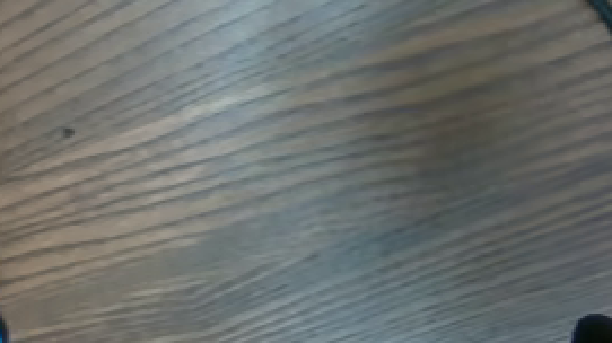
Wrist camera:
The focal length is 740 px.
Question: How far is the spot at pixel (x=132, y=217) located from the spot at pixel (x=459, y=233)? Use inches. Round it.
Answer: Looks like 5 in.

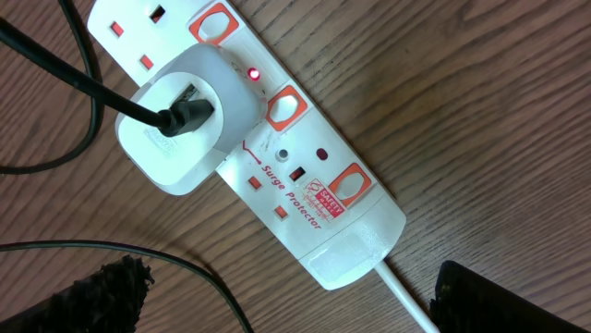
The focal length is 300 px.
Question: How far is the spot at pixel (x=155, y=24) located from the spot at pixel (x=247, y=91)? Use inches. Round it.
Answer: Looks like 3 in.

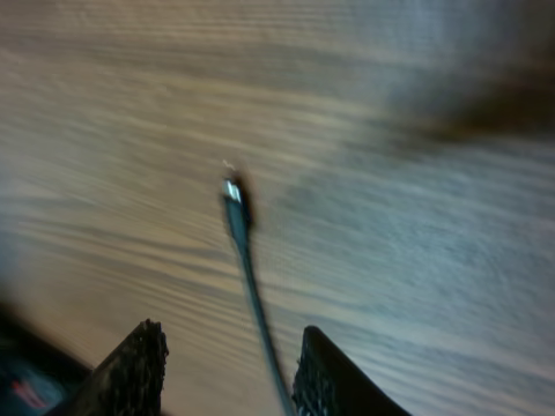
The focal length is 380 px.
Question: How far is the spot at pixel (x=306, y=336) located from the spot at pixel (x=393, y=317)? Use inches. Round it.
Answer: Looks like 3 in.

